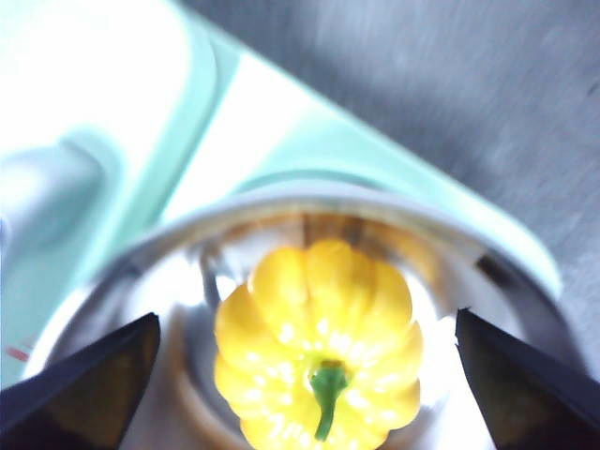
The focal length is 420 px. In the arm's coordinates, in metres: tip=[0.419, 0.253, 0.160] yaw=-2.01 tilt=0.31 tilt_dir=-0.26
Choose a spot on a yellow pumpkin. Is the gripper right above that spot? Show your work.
Yellow pumpkin: pixel (319, 342)
Spot straight below the gripper: (312, 312)
Offset right in the picture ≈ 0.002 m
Offset up in the picture ≈ -0.010 m
Picture right, in the arm's axes = (cos(yaw), sin(yaw)) = (cos(-2.01), sin(-2.01)) = (-0.425, -0.905)
Picture up, in the arm's axes = (-sin(yaw), cos(yaw)) = (0.905, -0.425)
Move = offset right × picture right + offset up × picture up = 0.002 × (-0.425, -0.905) + (-0.010) × (0.905, -0.425) = (-0.010, 0.002) m
New position = tip + move = (0.419, 0.253) + (-0.010, 0.002) = (0.409, 0.255) m
Distance to move = √((-0.010)² + 0.002²) = 0.010 m
Lined up (within 0.02 m)? 0.010 < 0.02, so yes
